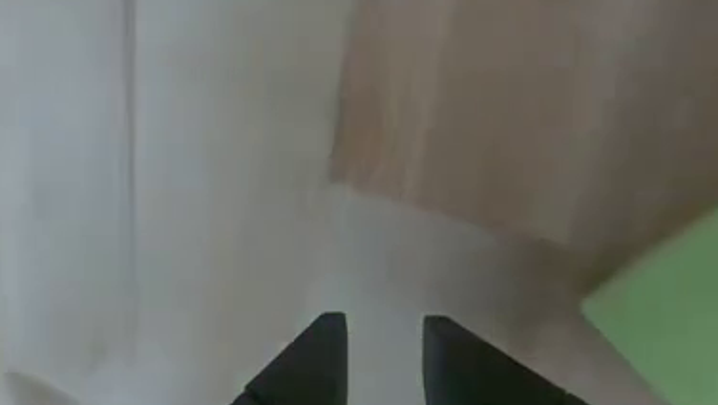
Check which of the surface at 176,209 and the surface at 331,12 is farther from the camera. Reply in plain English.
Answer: My answer is the surface at 176,209.
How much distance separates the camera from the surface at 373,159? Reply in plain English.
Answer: Approximately 113 mm.
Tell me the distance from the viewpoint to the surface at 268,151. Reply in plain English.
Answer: 120 mm from the camera.
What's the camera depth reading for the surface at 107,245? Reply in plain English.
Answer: 142 mm from the camera.
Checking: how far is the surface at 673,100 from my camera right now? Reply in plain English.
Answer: It's roughly 94 mm from the lens.
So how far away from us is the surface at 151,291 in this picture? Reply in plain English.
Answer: About 142 mm.
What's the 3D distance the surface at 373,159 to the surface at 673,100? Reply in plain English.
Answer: Just about 48 mm.
